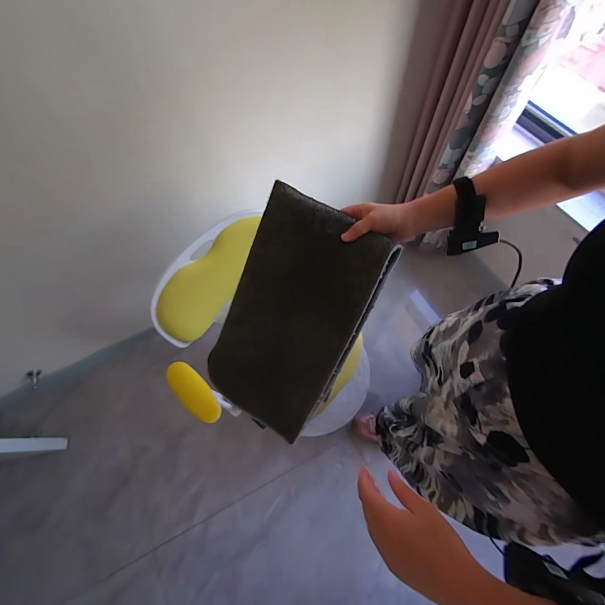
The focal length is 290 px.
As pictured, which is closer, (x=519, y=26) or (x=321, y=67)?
(x=519, y=26)

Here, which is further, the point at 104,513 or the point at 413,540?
the point at 104,513

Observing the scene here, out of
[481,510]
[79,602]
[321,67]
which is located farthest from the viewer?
[79,602]

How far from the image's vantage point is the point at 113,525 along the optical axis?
950 mm

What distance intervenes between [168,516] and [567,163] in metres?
1.308

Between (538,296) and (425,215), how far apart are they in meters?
0.173

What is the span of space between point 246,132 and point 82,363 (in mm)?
1037

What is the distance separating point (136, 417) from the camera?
1.143 m

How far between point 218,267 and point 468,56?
850 mm

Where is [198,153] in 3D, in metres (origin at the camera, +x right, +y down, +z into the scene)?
(-0.316, -0.453, 0.877)

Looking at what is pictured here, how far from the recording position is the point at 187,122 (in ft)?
2.538

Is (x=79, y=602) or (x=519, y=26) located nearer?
(x=519, y=26)

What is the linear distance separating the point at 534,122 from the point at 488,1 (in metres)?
0.349

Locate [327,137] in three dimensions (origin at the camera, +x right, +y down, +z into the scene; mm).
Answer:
(86, -571, 1001)

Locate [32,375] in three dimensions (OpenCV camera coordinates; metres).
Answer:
(-0.954, 0.254, 1.038)

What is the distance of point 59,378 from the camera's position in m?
1.083

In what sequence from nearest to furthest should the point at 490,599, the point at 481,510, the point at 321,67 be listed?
the point at 490,599 → the point at 481,510 → the point at 321,67

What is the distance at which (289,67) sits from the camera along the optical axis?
72.9 cm

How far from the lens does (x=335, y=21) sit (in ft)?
2.163

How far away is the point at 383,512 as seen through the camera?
0.299m

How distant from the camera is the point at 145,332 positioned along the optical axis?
1220 millimetres

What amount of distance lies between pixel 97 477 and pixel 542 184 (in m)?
1.406

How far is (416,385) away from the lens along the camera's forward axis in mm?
1180
